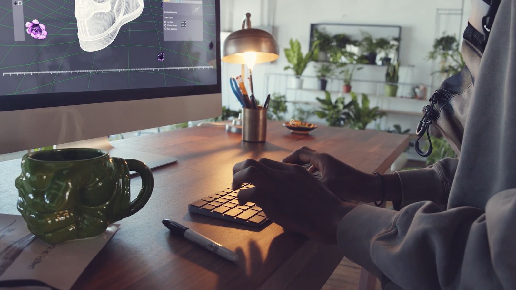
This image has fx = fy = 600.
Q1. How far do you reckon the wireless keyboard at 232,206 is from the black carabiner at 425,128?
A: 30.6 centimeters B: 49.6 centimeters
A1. A: 30.6 centimeters

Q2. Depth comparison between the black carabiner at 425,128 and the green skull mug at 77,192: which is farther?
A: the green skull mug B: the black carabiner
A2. B: the black carabiner

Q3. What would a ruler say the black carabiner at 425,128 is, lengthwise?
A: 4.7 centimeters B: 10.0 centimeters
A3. B: 10.0 centimeters

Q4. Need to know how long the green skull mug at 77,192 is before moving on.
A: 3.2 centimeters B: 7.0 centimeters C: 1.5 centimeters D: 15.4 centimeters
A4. D: 15.4 centimeters

